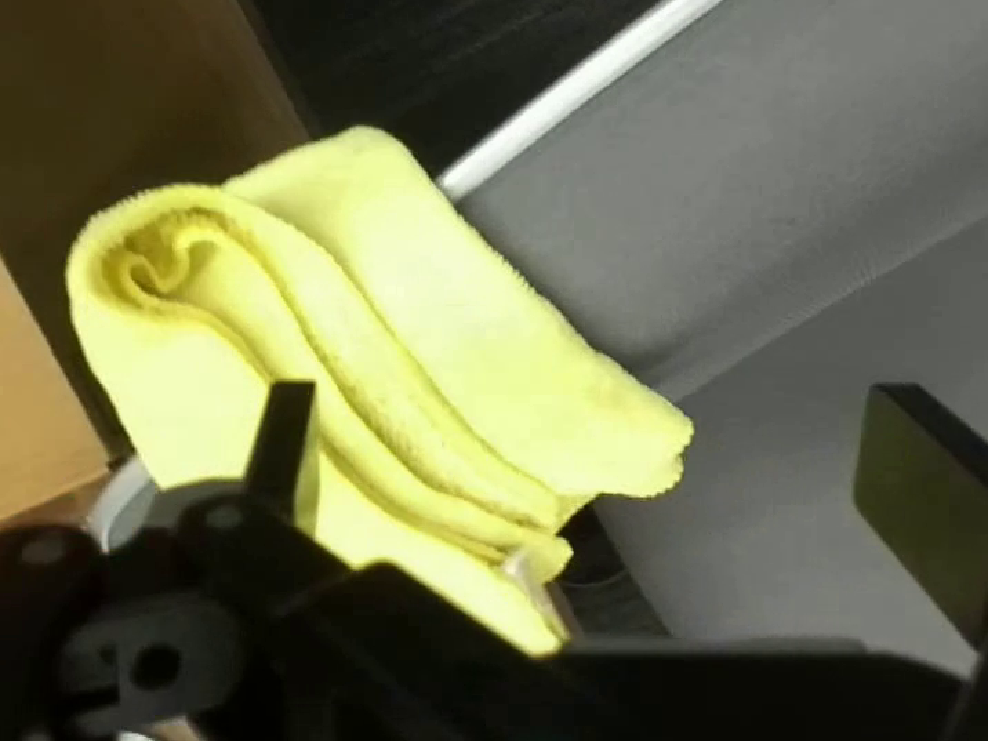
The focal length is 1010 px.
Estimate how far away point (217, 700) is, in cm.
11.5
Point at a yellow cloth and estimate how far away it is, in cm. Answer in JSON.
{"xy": [308, 271], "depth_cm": 24.7}
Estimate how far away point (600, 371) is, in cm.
25.8
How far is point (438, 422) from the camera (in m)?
0.25
